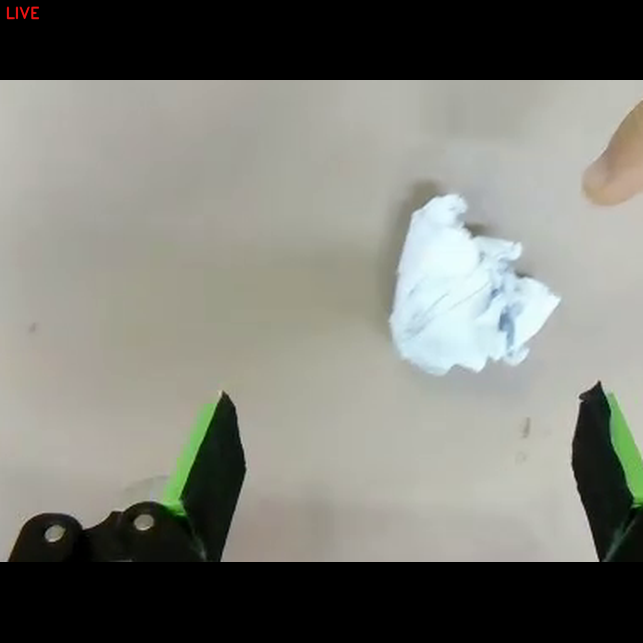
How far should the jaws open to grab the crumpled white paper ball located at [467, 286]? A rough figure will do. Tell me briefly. Best guess: 5cm.
